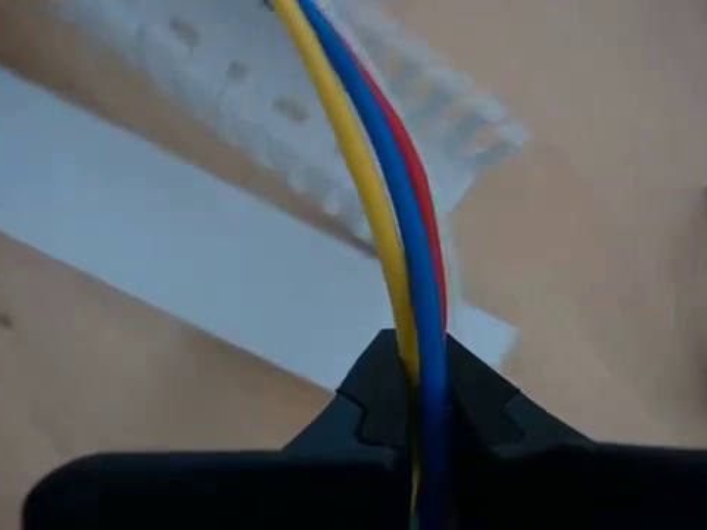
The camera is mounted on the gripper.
<question>Depth reading at the point at (72, 473)?</question>
<answer>The depth is 3.6 cm.</answer>
<question>distance camera the point at (619, 30)</question>
<answer>The camera is 21.2 cm from the point at (619, 30).</answer>
<question>Determine the distance from the point at (270, 274) to the point at (639, 329).</question>
<answer>~15.2 cm</answer>
<question>Would you say the point at (178, 27) sits under 46 cm away from the camera? Yes or no?</question>
<answer>Yes</answer>
